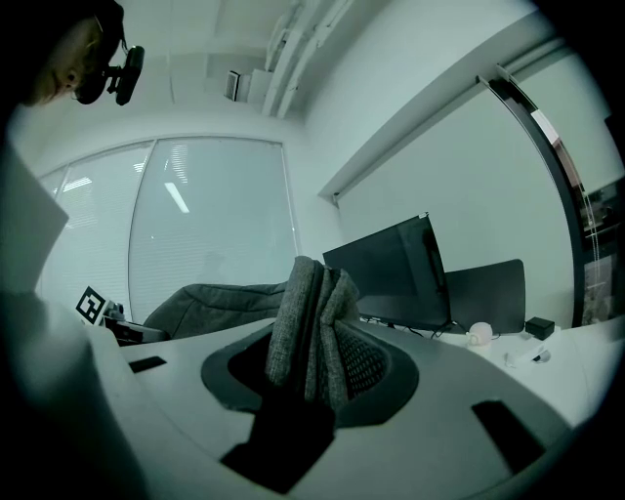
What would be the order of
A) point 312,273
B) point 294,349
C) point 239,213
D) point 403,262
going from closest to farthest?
1. point 294,349
2. point 312,273
3. point 403,262
4. point 239,213

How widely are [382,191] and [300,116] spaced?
149.9 cm

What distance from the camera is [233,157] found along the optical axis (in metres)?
1.003

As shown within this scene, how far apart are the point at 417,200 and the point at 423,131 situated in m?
0.392

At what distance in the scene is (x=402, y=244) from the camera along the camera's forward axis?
43.6cm

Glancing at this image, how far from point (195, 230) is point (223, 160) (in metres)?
0.607

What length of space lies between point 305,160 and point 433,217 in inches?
46.51

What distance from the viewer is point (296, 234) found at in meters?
1.096

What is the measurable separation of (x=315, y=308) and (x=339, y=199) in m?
1.255

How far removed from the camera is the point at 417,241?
0.391 meters

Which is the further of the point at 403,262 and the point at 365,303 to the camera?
the point at 365,303

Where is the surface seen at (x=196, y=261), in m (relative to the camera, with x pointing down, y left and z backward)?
(0.083, 0.709, -0.761)

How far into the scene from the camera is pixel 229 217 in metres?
0.910

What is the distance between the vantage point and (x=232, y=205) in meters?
0.937

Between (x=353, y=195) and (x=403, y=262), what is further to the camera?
(x=353, y=195)

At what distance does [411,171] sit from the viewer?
0.667m

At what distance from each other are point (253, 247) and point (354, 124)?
1062mm

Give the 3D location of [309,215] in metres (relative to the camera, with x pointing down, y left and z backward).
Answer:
(-0.261, 0.032, -1.170)

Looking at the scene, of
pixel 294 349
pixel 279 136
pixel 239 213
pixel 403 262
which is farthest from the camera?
pixel 279 136

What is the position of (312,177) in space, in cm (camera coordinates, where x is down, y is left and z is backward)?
(-65.0, 0.1, -128.2)

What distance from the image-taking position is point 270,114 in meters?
1.249

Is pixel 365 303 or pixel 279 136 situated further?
pixel 279 136

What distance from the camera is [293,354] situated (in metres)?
0.078
